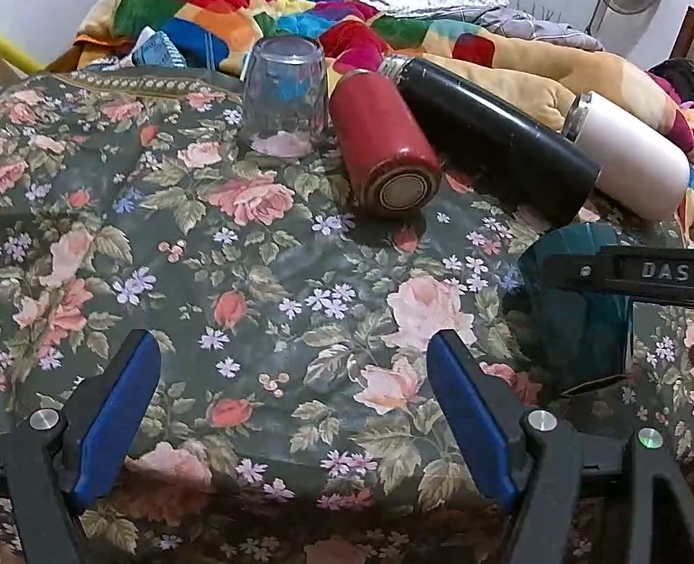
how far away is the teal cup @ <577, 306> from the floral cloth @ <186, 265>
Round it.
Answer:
Approx. 9 inches.
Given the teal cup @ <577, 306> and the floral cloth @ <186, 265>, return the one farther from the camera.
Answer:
The floral cloth.
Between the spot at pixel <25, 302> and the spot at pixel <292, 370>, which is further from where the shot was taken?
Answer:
The spot at pixel <25, 302>.
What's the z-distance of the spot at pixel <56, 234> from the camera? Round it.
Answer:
Approx. 11 inches.
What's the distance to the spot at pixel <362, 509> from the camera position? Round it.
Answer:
Approx. 7 inches.
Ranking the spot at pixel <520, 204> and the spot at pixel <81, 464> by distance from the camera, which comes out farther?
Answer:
The spot at pixel <520, 204>.
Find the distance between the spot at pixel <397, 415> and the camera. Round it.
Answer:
Approx. 8 inches.
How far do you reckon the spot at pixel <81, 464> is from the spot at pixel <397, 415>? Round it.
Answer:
Approx. 7 inches.
